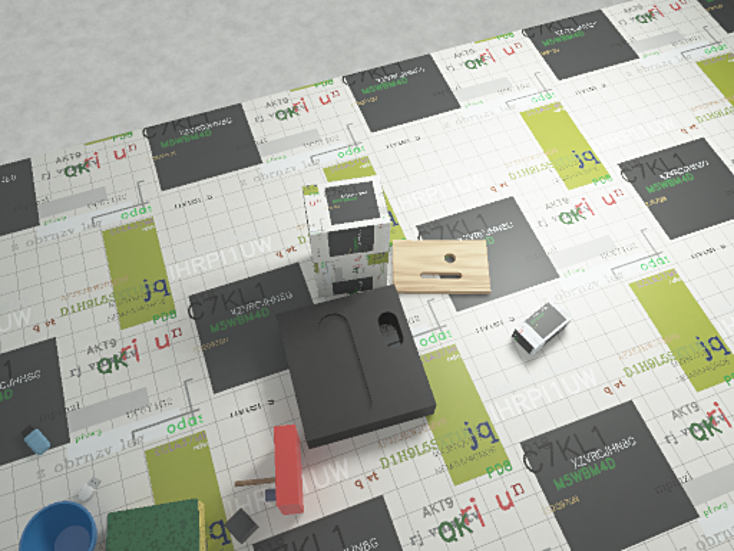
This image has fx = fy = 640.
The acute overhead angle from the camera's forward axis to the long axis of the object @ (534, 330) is 51°.
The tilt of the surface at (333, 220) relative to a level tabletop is 0°.
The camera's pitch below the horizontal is 61°.
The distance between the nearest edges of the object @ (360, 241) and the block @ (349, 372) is 1.8 cm.
